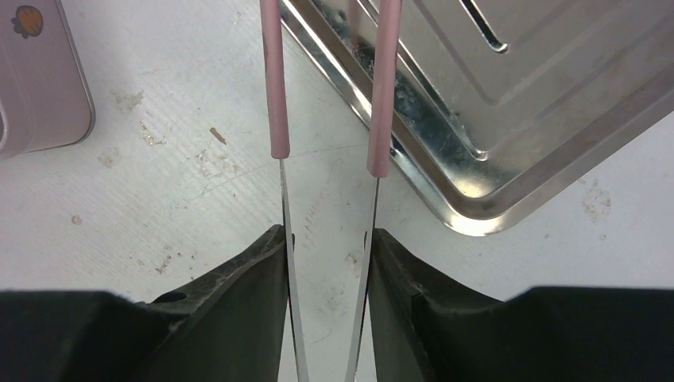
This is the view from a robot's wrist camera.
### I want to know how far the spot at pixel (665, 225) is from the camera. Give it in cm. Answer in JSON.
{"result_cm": 23.1}

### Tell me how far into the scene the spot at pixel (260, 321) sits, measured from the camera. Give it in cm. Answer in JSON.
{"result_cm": 8.6}

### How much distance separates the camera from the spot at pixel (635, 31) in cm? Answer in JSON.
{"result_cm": 19.7}

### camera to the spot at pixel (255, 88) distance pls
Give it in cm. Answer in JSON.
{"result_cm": 20.1}

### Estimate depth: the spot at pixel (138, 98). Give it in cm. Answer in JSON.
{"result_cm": 20.1}

